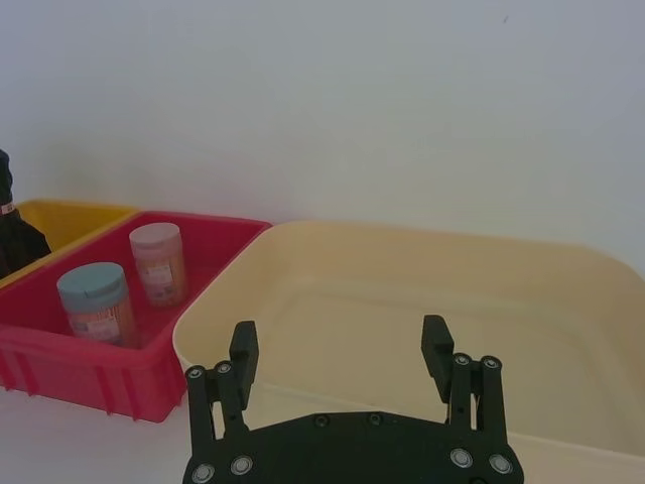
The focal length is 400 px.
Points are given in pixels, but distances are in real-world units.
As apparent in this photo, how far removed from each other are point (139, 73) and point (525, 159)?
0.42m

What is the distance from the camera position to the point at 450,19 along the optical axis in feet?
1.11

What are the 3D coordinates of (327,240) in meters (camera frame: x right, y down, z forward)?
(0.003, -0.002, 0.448)

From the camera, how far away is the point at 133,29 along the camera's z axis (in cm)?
42.6

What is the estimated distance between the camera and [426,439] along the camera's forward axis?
106 mm

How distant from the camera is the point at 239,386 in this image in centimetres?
14.3

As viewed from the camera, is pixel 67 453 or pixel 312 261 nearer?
pixel 67 453

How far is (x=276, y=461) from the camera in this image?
10.1 cm

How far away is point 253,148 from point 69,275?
0.22 m

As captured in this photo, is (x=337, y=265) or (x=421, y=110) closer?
(x=421, y=110)

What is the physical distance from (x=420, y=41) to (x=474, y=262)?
218 mm

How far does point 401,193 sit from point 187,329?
24.9cm

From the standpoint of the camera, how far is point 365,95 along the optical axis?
38.6cm

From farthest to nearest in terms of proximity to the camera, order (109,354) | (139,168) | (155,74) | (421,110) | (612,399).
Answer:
(139,168), (155,74), (421,110), (612,399), (109,354)

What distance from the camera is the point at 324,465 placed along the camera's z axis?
0.327ft

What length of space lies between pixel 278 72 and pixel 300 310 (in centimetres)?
24.9

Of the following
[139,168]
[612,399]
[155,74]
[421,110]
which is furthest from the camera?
[139,168]

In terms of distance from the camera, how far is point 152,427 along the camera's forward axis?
293 mm

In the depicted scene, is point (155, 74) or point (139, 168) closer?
point (155, 74)

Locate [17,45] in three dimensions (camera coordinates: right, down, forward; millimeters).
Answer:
(-369, -236, 473)

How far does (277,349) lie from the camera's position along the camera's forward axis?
0.38 meters

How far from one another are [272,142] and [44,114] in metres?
0.32

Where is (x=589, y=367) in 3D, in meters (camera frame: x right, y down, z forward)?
(0.224, 0.106, 0.331)
